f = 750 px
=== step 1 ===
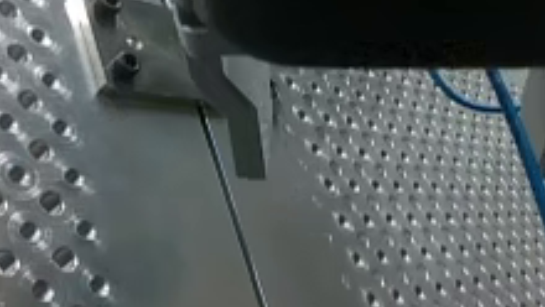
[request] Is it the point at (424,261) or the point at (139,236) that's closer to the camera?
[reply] the point at (139,236)
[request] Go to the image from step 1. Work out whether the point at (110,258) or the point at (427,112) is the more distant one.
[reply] the point at (427,112)
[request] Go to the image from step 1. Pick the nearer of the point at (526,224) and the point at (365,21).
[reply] the point at (365,21)
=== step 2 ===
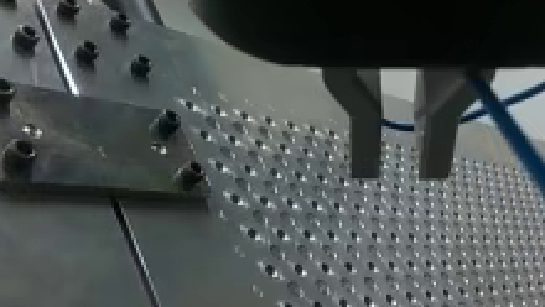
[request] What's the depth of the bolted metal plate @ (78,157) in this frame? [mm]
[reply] 299 mm
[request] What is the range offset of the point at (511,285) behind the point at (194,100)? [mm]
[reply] 109 mm
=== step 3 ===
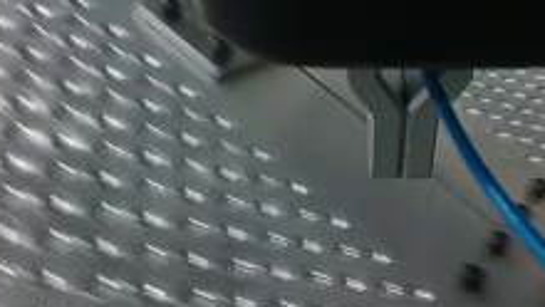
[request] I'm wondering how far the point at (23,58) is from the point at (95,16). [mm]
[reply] 45 mm
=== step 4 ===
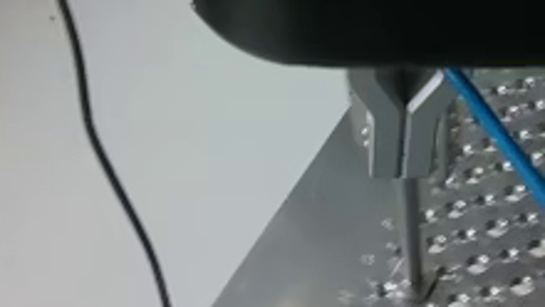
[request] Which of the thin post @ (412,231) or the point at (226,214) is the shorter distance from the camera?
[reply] the thin post @ (412,231)
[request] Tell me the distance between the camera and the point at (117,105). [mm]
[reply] 1299 mm
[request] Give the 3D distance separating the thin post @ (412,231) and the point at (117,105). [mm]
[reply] 1081 mm
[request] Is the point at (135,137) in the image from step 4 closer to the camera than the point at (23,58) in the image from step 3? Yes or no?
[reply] no
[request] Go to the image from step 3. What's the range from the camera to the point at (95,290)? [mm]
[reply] 223 mm
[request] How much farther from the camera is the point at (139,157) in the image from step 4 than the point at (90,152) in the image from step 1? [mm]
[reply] 949 mm
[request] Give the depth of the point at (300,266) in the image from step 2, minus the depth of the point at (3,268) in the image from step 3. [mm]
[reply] 140 mm
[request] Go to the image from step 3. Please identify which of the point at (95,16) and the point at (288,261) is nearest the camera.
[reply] the point at (288,261)
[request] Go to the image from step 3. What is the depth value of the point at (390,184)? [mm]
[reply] 313 mm
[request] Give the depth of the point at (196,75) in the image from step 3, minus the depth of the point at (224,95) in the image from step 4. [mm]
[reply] -956 mm
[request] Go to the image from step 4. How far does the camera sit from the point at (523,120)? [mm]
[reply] 354 mm
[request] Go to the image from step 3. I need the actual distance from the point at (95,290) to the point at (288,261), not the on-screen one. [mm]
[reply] 66 mm
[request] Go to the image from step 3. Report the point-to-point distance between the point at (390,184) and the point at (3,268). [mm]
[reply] 156 mm
